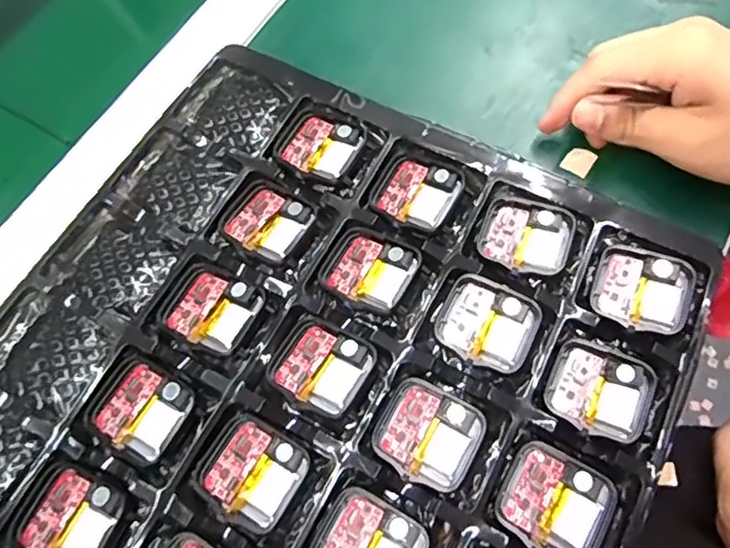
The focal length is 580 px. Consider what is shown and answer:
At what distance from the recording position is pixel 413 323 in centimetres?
26.8

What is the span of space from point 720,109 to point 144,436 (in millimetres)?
294

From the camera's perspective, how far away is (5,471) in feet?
0.884

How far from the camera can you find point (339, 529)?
0.244 metres

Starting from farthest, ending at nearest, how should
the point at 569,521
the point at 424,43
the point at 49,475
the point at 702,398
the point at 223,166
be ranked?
1. the point at 702,398
2. the point at 424,43
3. the point at 223,166
4. the point at 49,475
5. the point at 569,521

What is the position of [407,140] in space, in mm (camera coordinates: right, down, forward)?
(22, -69, 295)

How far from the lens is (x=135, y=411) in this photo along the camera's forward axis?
270 mm

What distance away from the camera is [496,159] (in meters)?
0.280

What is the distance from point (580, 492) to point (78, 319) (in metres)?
0.237

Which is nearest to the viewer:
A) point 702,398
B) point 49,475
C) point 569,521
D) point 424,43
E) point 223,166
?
point 569,521

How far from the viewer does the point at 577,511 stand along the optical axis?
230 millimetres

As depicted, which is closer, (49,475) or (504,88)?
(49,475)

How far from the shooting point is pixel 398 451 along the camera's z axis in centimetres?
24.7

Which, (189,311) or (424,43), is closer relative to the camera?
(189,311)

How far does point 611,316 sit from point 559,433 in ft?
0.188

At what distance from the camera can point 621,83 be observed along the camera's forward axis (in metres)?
0.266

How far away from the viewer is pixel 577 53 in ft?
1.083

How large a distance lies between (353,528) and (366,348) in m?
0.072

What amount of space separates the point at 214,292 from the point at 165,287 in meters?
0.026

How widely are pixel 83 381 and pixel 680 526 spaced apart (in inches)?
13.92

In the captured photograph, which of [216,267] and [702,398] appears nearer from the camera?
[216,267]

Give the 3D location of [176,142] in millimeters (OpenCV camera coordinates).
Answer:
(-98, -70, 317)

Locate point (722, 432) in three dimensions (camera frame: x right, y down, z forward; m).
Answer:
(0.236, 0.104, 0.366)
